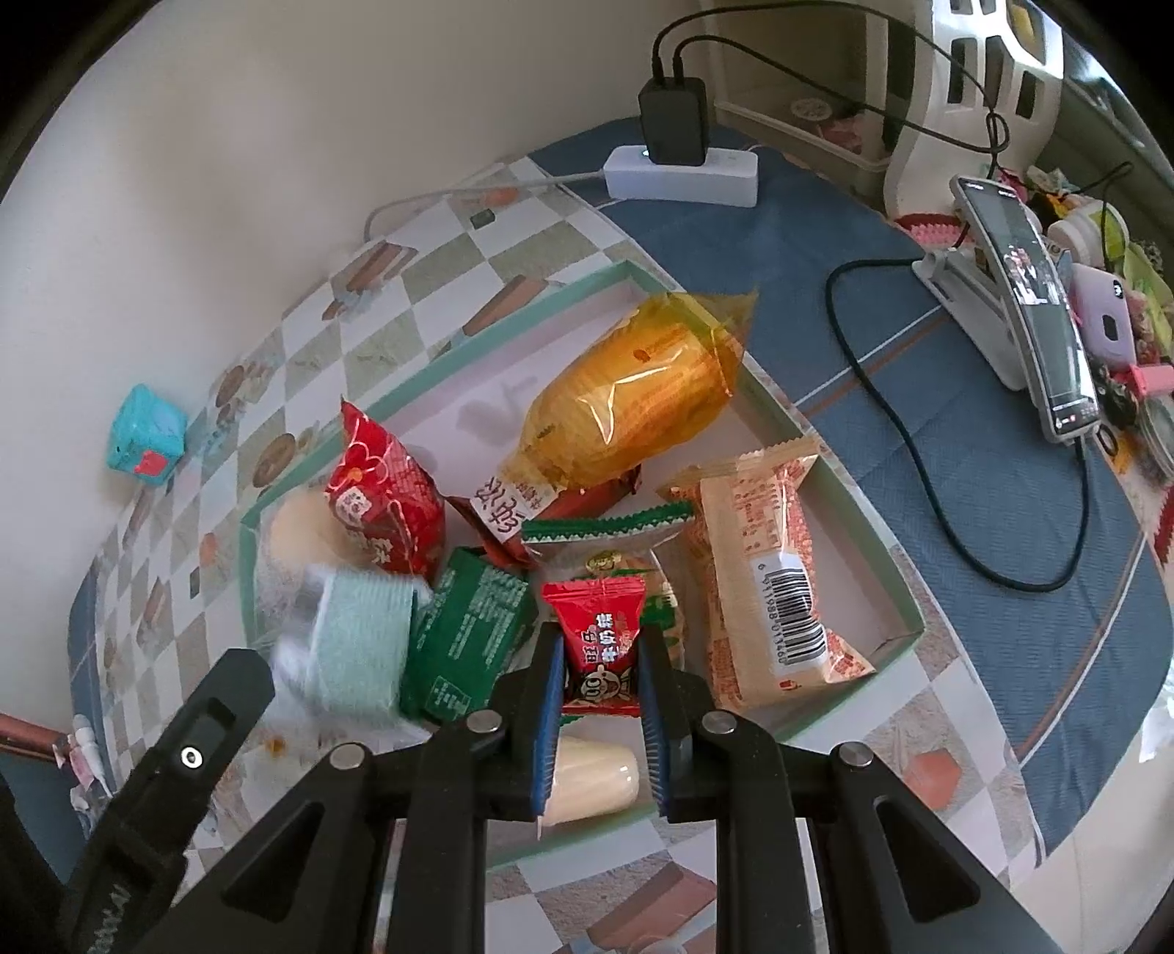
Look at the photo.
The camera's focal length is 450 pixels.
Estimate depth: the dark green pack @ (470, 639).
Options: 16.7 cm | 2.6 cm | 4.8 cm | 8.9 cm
16.7 cm
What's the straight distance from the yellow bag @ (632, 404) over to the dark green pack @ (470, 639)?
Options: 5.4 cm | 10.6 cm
10.6 cm
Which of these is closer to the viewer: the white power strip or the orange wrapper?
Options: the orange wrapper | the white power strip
the orange wrapper
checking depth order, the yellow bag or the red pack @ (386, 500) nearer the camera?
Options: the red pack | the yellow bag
the yellow bag
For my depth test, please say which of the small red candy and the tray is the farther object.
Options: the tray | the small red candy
the tray
